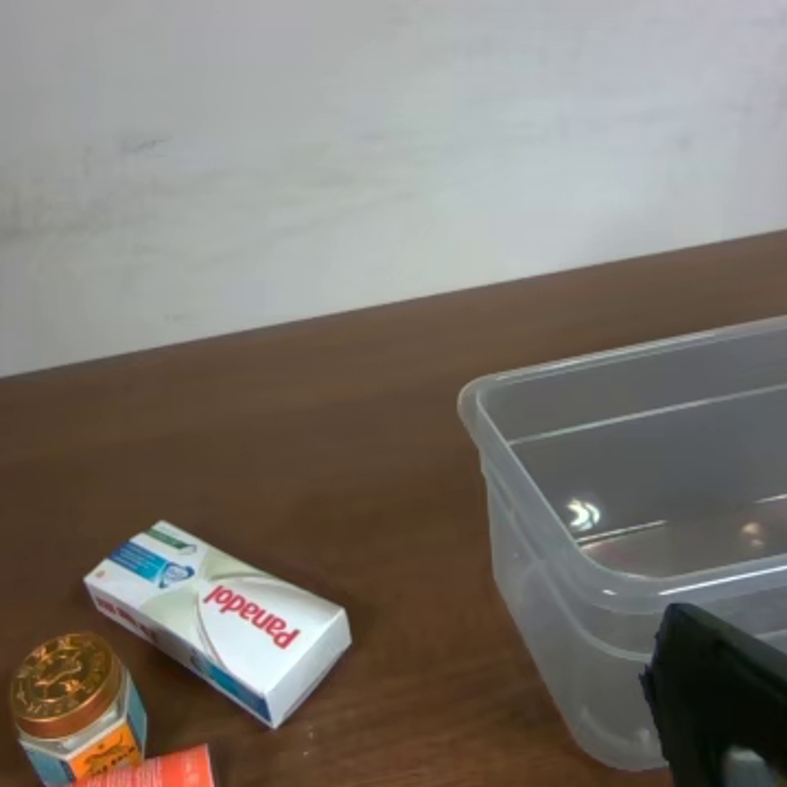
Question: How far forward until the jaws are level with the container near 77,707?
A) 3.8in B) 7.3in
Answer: A)

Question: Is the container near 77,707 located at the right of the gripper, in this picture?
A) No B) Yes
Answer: A)

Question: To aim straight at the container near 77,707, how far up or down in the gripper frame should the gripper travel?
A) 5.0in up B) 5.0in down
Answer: B)

